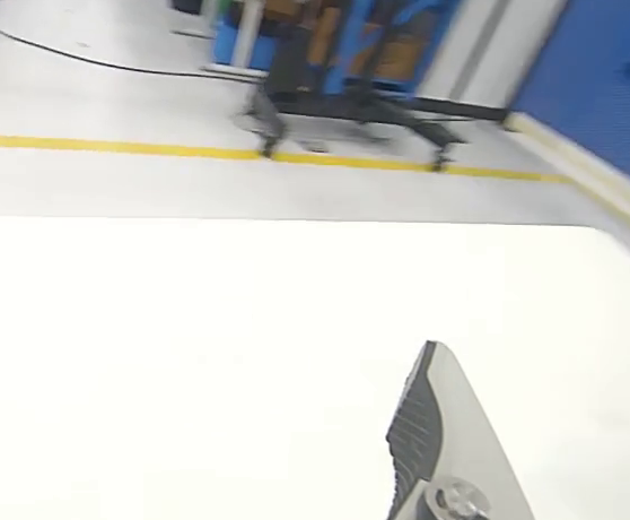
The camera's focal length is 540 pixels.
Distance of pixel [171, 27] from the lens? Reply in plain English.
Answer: Roughly 365.0cm from the viewpoint.
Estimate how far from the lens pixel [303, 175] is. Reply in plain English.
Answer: Roughly 252.1cm.
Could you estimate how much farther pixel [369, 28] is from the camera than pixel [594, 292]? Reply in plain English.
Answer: 247.1cm.
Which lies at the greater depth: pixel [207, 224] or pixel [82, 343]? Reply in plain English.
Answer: Pixel [207, 224] is further.
